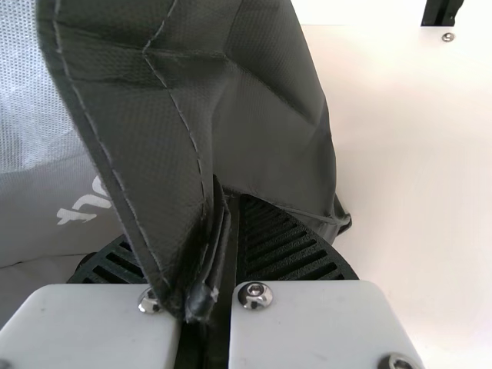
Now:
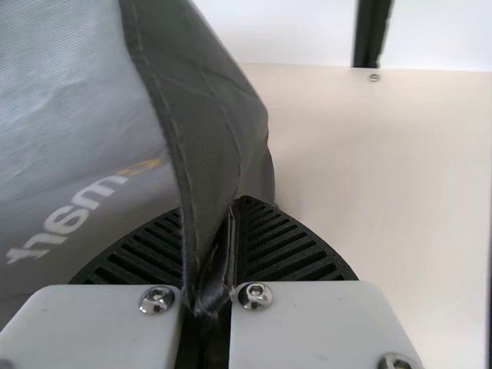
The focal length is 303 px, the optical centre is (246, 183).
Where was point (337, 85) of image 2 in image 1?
[403, 47]
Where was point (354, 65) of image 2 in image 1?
[426, 23]
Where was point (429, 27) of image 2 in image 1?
out of view
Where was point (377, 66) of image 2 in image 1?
[452, 23]
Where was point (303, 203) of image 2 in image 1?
[358, 175]
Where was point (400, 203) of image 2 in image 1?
[474, 179]
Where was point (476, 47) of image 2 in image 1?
out of view
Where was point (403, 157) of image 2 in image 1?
[479, 128]
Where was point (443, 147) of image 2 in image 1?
out of view
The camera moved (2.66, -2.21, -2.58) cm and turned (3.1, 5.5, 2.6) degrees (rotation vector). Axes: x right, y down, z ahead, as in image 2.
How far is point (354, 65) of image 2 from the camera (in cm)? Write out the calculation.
In image 1: (426, 23)
Lens distortion: small
With the camera's turn undone = (426, 23) rotated by (-3.1, -5.5, -2.6) degrees = (378, 44)
Shift in x = 378 - 354 = 24 px
Pixels from centre = 378 - 246 = 132 px
Depth = (focal length * move right - pixels from centre * move ahead) / shift = (303 * 2.66 - 132 * (-2.58)) / 24 = (805.98 - (-340.56)) / 24 = 1146.54 / 24 = 47.8 cm
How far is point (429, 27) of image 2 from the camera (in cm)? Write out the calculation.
In image 1: out of view, so can't triangulate
Depth by eye ~ 38.3 cm
